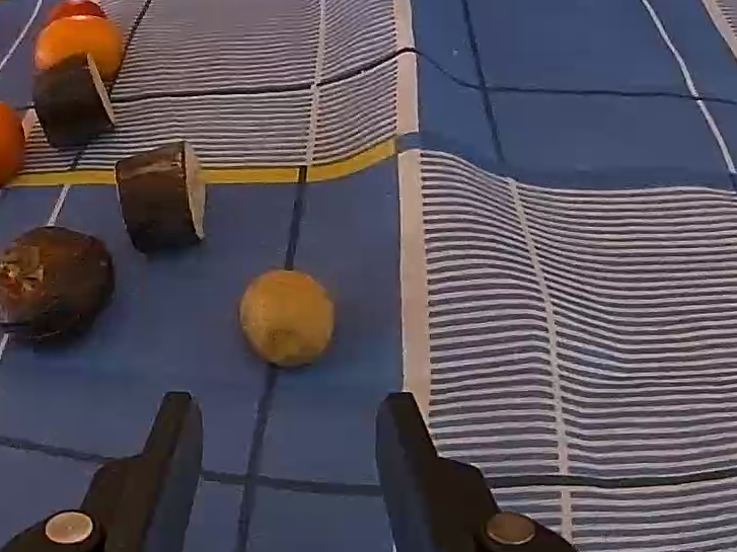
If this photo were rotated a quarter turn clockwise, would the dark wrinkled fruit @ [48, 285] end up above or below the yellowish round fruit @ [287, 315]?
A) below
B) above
B
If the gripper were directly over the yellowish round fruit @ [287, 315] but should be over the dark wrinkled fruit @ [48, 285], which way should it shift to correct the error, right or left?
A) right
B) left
B
